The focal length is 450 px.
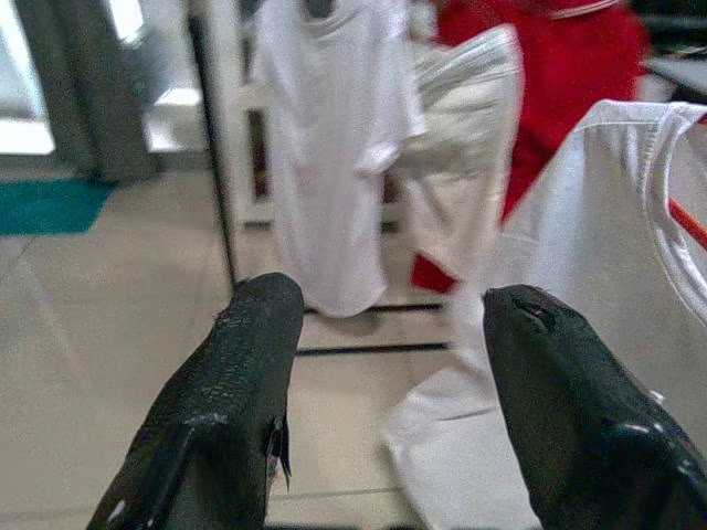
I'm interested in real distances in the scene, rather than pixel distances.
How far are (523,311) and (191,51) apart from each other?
70.3cm

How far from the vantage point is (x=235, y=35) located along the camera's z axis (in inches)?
40.69

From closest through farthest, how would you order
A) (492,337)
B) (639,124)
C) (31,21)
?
(492,337) < (639,124) < (31,21)

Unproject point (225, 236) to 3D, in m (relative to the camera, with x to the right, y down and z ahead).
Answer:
(-0.257, -0.052, 0.888)

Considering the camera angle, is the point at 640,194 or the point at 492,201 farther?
the point at 492,201

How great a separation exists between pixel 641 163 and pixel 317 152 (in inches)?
22.56

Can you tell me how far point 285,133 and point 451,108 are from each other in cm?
31.2

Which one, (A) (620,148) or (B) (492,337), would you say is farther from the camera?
(A) (620,148)

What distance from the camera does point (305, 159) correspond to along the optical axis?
822 mm

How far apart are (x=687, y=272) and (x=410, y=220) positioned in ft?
2.024

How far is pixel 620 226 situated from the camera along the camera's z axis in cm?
31.0

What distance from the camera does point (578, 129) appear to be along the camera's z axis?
13.02 inches

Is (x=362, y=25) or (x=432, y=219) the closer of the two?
(x=362, y=25)

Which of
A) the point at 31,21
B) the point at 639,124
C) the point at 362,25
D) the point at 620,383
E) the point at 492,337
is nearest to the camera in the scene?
the point at 620,383

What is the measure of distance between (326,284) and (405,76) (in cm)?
45.1

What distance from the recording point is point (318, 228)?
86.8 cm

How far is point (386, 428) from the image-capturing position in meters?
0.752

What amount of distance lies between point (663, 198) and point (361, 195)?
1.665 feet

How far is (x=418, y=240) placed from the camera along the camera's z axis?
2.911 ft

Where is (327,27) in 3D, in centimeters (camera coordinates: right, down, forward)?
(-4.0, -33.8, 63.7)

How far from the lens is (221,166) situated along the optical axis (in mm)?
792

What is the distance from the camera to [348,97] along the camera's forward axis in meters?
0.668

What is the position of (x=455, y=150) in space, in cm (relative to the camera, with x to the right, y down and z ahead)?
(15.8, -17.6, 70.1)
